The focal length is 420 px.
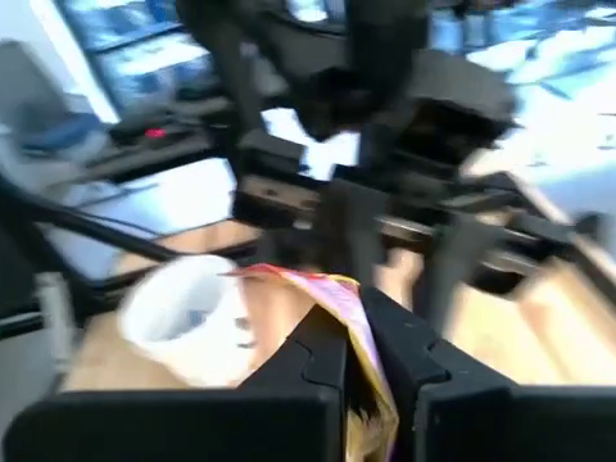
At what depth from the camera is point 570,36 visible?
3.112 m

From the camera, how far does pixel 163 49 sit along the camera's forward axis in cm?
325.2

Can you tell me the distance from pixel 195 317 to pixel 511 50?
3.511 meters

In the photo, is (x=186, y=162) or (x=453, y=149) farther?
(x=186, y=162)

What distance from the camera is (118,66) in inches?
127.79

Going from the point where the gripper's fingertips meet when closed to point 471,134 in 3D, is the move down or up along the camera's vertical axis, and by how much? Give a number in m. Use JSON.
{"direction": "up", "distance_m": 0.066}

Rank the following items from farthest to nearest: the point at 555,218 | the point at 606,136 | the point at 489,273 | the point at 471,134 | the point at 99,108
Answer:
the point at 99,108 > the point at 606,136 > the point at 555,218 > the point at 489,273 > the point at 471,134

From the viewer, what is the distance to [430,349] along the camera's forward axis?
69 millimetres

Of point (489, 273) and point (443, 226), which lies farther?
point (489, 273)

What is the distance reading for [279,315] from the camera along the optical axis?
1.965 ft

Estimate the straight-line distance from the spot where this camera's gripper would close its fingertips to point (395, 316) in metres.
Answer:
0.026

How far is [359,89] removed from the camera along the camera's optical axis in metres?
0.257

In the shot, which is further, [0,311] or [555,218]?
[0,311]

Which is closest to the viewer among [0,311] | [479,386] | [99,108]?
[479,386]

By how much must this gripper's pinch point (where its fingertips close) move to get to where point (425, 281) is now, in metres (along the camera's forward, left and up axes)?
(0.092, -0.044, -0.006)

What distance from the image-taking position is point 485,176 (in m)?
0.698

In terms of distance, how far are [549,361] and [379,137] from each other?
0.364 metres

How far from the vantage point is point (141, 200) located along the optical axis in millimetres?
2695

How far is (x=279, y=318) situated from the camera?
0.592m

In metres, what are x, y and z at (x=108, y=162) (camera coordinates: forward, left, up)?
(1.068, 0.508, 0.175)

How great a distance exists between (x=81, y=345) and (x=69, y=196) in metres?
2.757

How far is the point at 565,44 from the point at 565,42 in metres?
0.019

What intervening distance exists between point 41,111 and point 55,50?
0.457m

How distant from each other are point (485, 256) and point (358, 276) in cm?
7.5

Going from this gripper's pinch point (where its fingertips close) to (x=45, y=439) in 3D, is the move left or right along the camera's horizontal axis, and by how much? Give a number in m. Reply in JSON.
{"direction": "left", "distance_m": 0.036}

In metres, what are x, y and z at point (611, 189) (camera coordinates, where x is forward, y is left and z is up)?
(1.853, -1.387, 0.191)

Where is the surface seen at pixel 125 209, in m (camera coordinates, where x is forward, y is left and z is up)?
(2.666, 1.161, 0.135)
